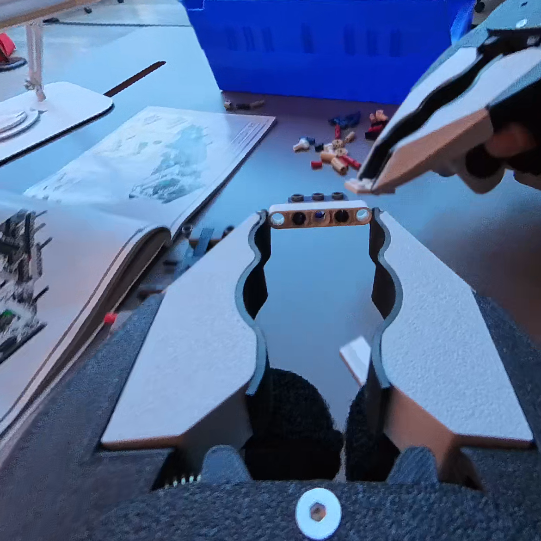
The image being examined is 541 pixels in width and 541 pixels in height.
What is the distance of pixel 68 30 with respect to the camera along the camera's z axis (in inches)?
149.35

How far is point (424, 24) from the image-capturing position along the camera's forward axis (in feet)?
1.005

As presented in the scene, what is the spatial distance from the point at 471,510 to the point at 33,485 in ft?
0.209

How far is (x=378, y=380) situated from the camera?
0.071 meters

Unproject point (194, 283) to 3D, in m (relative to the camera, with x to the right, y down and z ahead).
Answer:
(-0.019, 0.003, 0.102)

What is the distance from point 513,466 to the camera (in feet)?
0.181

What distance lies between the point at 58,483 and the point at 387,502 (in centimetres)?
4.9

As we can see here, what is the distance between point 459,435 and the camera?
6.0 centimetres

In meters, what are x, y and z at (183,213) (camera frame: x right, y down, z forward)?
(-0.067, -0.048, 0.315)

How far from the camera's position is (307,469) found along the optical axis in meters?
0.179

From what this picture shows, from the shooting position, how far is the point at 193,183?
346mm

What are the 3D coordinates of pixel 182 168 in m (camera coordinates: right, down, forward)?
(-0.080, -0.098, 0.367)

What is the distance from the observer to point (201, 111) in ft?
1.472

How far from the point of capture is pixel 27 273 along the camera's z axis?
0.285 metres
